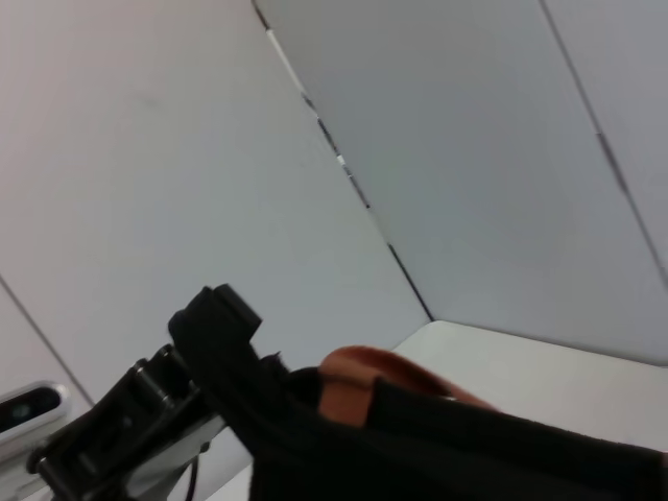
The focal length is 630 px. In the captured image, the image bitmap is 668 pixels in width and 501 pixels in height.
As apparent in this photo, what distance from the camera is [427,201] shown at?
0.69m

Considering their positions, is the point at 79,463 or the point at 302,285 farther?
the point at 302,285

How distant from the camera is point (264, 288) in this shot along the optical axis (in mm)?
774

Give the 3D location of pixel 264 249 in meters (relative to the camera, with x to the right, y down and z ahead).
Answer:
(-0.094, -0.003, 0.771)

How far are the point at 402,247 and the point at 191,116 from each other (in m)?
0.30

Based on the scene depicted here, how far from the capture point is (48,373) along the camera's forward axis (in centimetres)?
67.9

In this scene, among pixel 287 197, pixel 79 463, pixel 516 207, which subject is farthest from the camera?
pixel 287 197

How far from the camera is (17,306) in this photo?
0.67 m

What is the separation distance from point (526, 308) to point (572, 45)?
298mm

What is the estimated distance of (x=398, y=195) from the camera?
73.6cm

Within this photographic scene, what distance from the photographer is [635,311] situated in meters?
0.52

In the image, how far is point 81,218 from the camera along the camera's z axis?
68.6cm

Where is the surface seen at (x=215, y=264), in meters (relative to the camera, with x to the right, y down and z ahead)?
(-0.149, 0.015, 0.747)

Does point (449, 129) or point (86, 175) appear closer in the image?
point (449, 129)

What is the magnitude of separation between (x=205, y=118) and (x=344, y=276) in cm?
26.1

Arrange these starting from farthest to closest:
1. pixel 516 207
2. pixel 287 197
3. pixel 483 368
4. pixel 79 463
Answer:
pixel 287 197, pixel 483 368, pixel 516 207, pixel 79 463

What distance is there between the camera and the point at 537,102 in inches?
19.05

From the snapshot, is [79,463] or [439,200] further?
[439,200]

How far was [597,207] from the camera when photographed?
1.612 feet

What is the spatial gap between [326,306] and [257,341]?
9.9 cm

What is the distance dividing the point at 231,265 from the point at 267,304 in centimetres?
6.7

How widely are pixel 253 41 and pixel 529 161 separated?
387 millimetres

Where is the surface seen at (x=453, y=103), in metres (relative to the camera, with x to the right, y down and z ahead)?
(0.100, -0.132, 0.565)
